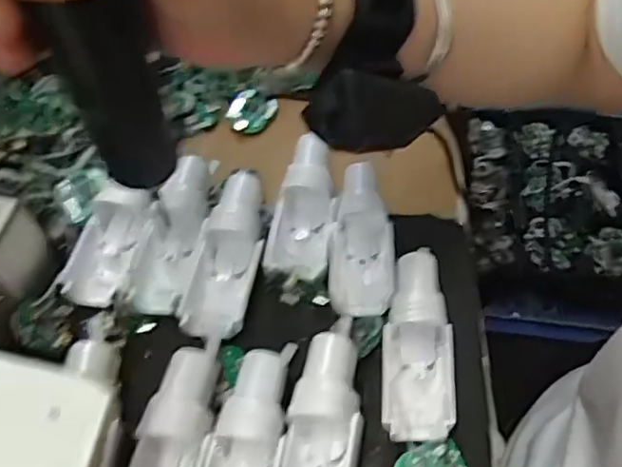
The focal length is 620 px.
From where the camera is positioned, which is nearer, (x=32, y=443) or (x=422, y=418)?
(x=32, y=443)

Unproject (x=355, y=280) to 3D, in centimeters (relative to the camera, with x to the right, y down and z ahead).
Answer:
(2.6, 2.6, 35.0)

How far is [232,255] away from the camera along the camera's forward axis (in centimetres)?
36.3

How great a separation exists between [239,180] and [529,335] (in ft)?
1.67

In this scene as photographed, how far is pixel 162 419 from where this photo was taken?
288 millimetres

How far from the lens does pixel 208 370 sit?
30.5 centimetres

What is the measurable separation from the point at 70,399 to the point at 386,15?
203 mm

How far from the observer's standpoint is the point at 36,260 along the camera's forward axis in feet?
1.16

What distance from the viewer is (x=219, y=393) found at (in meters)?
0.33

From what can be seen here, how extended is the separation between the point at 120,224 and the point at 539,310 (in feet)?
1.77

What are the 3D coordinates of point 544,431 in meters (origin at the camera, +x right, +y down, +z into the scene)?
(0.147, 0.124, 0.377)

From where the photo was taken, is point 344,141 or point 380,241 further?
point 380,241

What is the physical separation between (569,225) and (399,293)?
518 millimetres

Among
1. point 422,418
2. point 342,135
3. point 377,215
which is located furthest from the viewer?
point 377,215

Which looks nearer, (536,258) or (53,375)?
(53,375)

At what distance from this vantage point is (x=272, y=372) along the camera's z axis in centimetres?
30.0

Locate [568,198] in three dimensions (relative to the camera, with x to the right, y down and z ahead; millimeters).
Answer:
(333, -46, 777)

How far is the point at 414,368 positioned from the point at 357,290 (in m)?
0.06

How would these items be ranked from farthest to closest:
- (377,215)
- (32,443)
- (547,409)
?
1. (547,409)
2. (377,215)
3. (32,443)

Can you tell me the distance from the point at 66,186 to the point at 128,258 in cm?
7.1

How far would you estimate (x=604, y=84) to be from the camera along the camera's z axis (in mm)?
340

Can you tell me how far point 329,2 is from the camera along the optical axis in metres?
0.25

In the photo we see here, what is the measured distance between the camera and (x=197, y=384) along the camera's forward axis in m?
0.30
